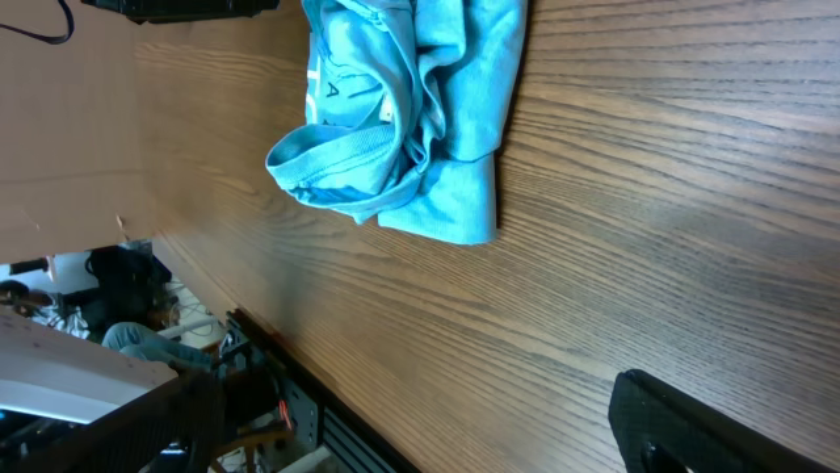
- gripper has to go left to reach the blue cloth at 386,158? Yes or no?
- yes
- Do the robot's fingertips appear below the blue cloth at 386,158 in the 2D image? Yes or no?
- Yes.
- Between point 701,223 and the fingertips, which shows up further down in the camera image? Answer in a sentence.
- The fingertips are further down in the camera image.
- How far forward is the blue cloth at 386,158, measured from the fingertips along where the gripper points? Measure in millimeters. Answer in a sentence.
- Along where the gripper points, the separation between its tips and the blue cloth at 386,158 is 193 mm.
